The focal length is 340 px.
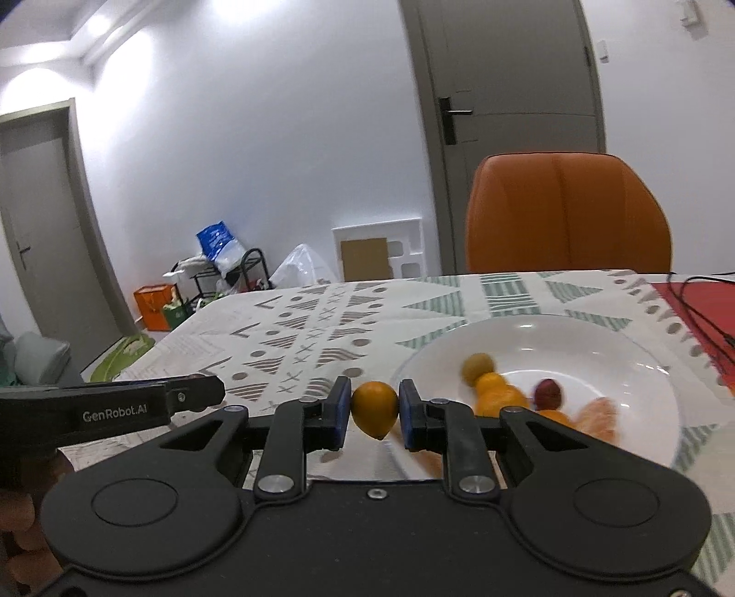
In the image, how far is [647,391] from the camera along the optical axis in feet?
0.60

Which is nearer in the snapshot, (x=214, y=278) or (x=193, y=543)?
(x=193, y=543)

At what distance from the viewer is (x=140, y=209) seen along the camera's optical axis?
6.492 feet

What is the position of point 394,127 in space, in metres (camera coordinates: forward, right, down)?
(1.475, 0.080, -0.831)

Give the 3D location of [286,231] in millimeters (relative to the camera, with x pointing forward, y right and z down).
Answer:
(1831, -506, -400)

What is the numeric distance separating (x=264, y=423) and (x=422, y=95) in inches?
64.73

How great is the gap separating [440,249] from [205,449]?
1.69 metres

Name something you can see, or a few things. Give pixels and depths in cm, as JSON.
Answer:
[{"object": "small orange fruit", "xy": [375, 408], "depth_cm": 11.9}, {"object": "peeled segment", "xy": [597, 416], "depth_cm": 18.4}, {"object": "orange chair", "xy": [568, 214], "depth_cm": 63.1}]

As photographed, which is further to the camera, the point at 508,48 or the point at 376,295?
the point at 508,48

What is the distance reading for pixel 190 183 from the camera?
1.81 metres

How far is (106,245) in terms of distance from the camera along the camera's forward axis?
6.637ft

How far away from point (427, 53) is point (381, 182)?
69.0 cm

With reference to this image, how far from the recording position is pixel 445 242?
166.8 cm

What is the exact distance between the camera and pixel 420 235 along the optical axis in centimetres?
166.5

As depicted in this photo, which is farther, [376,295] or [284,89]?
[284,89]

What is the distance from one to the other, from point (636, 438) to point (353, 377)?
239 millimetres

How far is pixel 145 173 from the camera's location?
72.53 inches

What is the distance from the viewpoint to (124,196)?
1963mm
